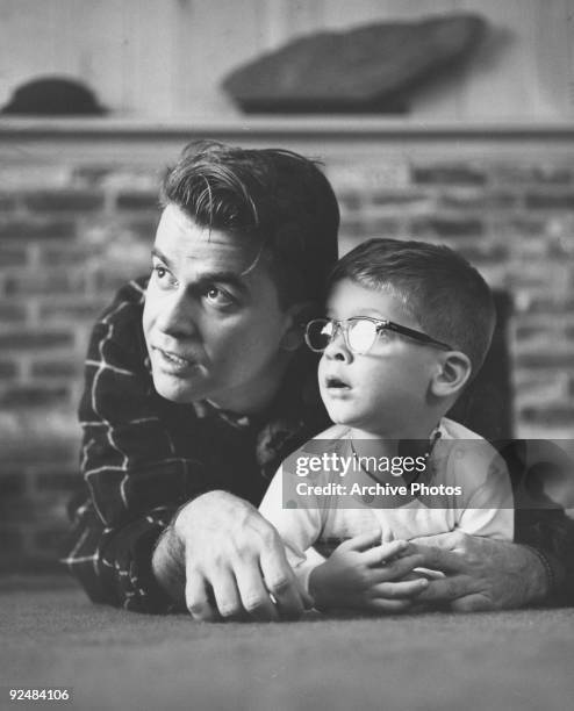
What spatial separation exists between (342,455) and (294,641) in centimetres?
27

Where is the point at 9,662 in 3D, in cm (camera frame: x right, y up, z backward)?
(-23, -26, -80)

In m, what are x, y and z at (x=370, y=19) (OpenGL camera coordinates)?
(0.11, 0.46, -1.33)

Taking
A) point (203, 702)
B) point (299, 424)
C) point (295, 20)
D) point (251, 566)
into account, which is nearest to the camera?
point (203, 702)

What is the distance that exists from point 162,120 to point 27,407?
49 centimetres

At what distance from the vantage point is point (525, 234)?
1.38 metres

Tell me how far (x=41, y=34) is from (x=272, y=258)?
480 mm

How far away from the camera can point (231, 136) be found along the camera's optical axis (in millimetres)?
1278

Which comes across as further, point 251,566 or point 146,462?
point 146,462

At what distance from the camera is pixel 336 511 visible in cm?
102

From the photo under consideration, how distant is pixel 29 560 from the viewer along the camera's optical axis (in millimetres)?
1475

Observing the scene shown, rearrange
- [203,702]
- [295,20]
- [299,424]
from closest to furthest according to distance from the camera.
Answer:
[203,702], [299,424], [295,20]

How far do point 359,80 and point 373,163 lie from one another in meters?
0.12

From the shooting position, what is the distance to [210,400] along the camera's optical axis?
1.15 meters

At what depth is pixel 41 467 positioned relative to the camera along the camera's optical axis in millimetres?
1485

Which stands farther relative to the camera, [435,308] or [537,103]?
[537,103]

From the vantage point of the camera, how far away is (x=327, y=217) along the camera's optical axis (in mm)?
1168

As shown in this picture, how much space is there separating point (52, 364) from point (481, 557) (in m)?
0.78

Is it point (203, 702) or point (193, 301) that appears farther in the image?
point (193, 301)

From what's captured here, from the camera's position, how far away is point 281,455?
112 cm

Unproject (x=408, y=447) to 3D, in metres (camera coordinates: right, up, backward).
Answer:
(0.13, -0.10, -1.04)

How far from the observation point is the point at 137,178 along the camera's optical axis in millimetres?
1414

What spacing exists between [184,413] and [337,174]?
434mm
